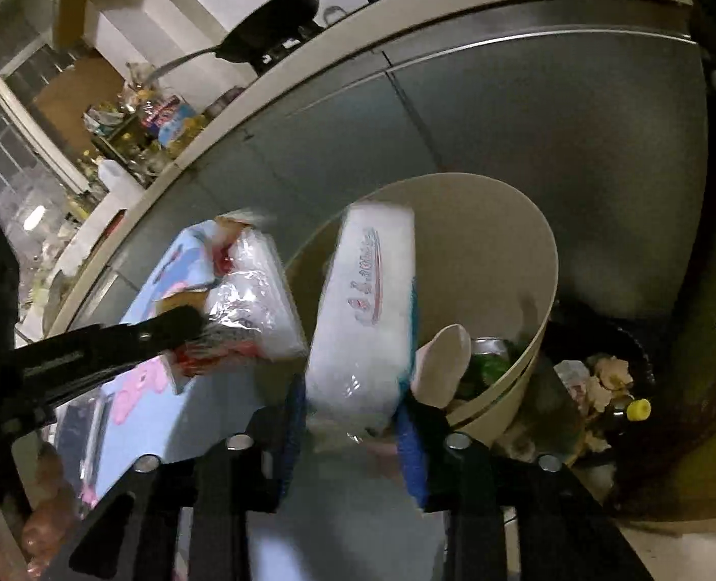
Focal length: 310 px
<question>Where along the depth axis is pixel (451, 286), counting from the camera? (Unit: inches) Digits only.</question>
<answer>10.9</answer>
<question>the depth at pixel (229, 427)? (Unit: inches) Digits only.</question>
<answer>6.0</answer>
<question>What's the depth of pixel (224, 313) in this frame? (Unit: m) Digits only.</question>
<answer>0.145</answer>
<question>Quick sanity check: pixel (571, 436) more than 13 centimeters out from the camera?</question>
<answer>yep</answer>
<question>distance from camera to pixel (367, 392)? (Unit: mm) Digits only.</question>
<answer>92</answer>
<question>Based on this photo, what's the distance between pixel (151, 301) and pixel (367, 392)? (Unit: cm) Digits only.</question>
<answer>38.7</answer>
